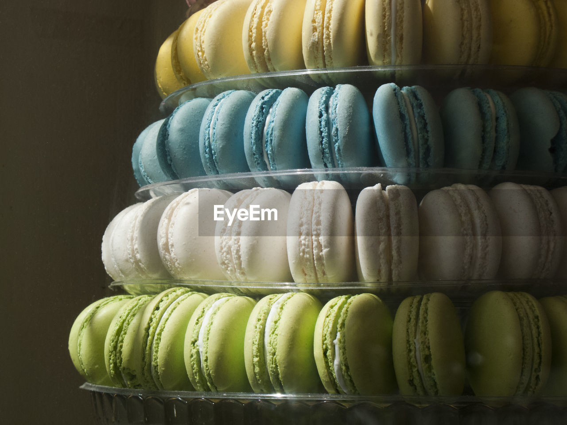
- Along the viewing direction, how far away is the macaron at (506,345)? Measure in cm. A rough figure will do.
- The macaron at (506,345) sits about 27 cm away.
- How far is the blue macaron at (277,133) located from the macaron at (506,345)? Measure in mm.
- Looks like 138 mm.
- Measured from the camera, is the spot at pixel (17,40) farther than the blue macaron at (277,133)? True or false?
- True.
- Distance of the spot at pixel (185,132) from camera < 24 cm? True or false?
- False.
